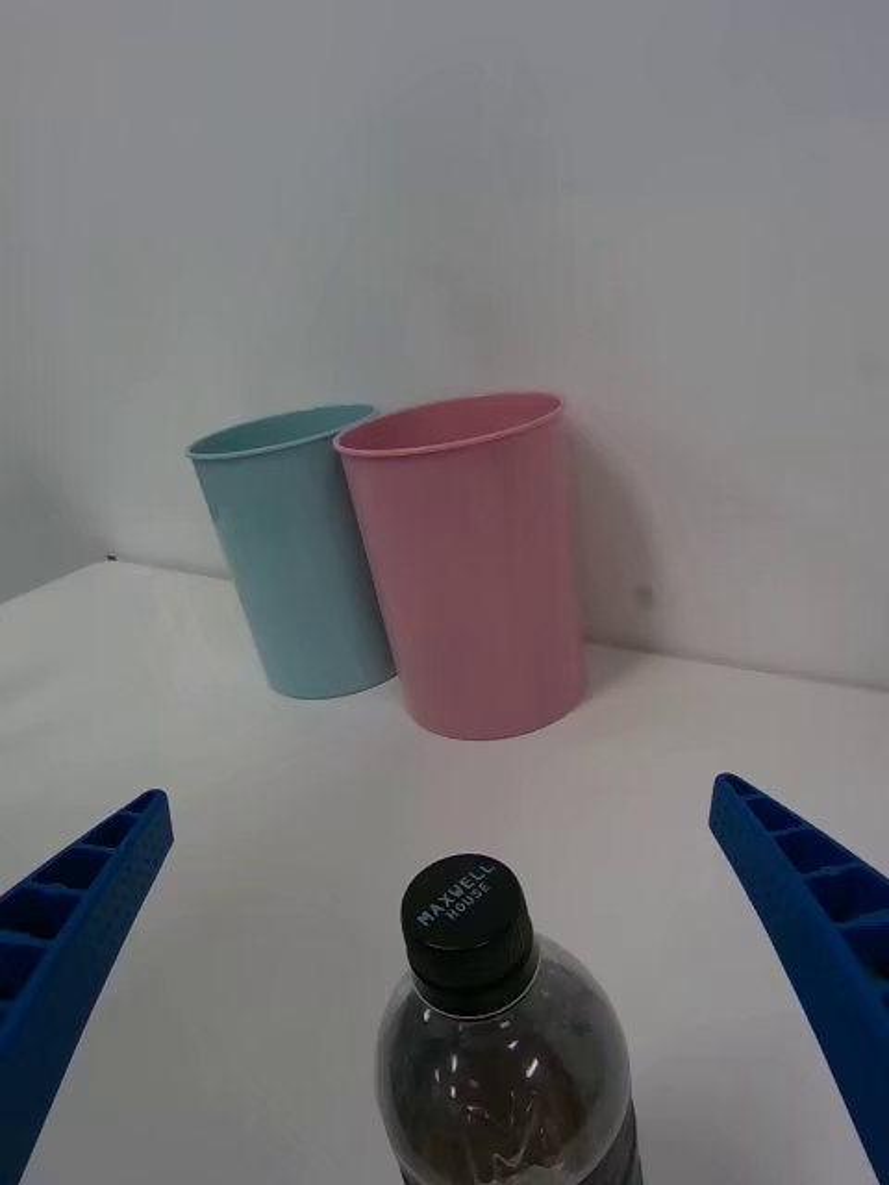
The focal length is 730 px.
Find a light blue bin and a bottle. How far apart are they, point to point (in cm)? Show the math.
Light blue bin: at (299, 556), depth ≈ 56.9 cm
Bottle: at (500, 1048), depth ≈ 17.1 cm
Difference in the image plane ≈ 18.6 cm
Depth difference = 56.9 - 17.1 = 39.8 cm
Total distance = sqrt(difference in the image plane^2 + depth difference^2) = sqrt(18.6^2 + 39.8^2) = 43.9 cm
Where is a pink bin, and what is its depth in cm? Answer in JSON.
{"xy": [471, 574], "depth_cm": 47.7}
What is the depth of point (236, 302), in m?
0.719
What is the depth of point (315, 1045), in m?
0.336
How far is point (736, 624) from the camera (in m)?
0.548
